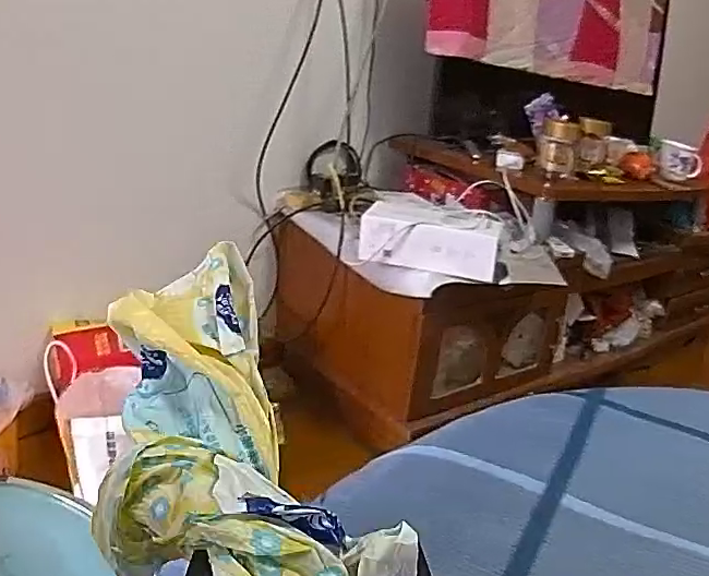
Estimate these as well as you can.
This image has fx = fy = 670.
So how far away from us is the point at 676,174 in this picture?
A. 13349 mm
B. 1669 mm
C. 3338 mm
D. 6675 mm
B
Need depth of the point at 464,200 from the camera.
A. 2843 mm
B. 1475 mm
B
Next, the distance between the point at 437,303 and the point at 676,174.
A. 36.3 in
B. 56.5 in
A
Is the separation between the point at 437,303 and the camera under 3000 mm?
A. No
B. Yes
B
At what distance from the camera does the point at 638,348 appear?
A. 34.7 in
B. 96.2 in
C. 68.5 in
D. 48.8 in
C
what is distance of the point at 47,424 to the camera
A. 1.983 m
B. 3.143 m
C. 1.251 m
C
